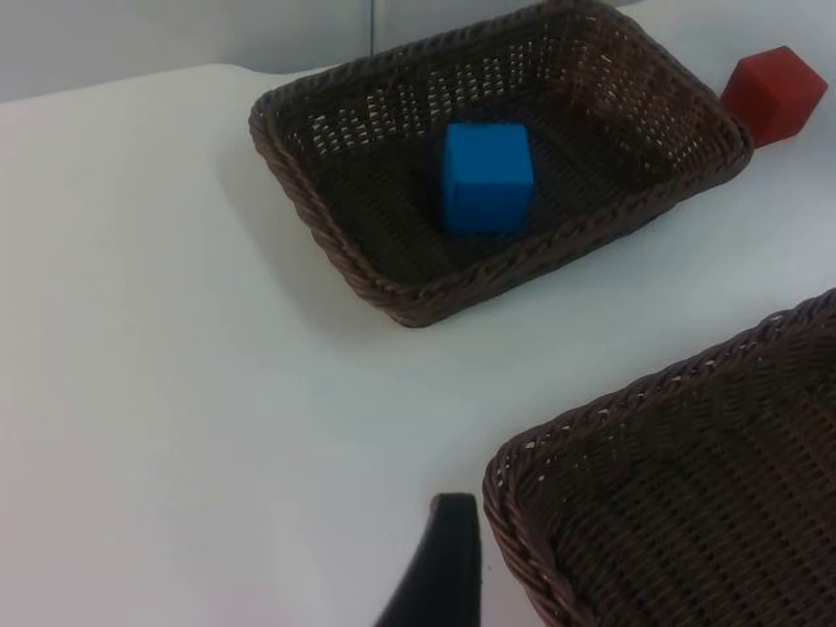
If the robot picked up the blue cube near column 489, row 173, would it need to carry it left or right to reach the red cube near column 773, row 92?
right
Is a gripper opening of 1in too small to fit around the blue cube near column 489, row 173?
yes
